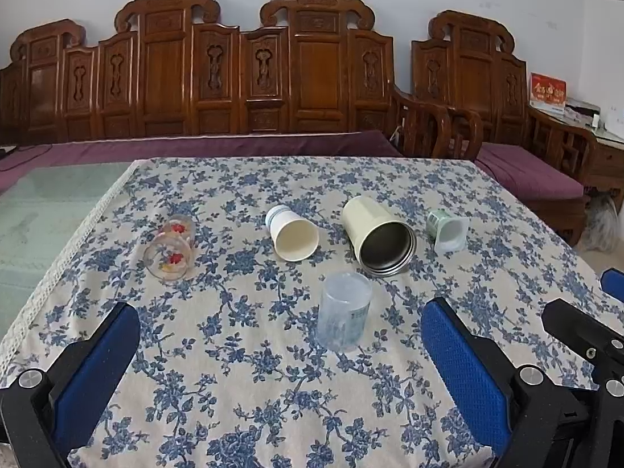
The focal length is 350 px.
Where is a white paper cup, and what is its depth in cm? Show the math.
Location: (292, 232)
Edges: (277, 254), (300, 216)
Apparent span = √((300 - 277)² + (254 - 216)²) = 44 px
Physical span ≈ 6.7 cm
Distance from the camera = focal length · physical span / apparent span = 350 · 6.7 / 44 = 53.3 cm
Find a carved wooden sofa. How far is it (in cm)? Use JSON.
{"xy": [254, 86], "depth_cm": 151.7}
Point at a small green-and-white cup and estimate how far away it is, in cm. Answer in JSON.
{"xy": [447, 229], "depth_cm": 54.8}
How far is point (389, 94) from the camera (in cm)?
152.4
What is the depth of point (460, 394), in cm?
8.1
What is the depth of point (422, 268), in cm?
52.3
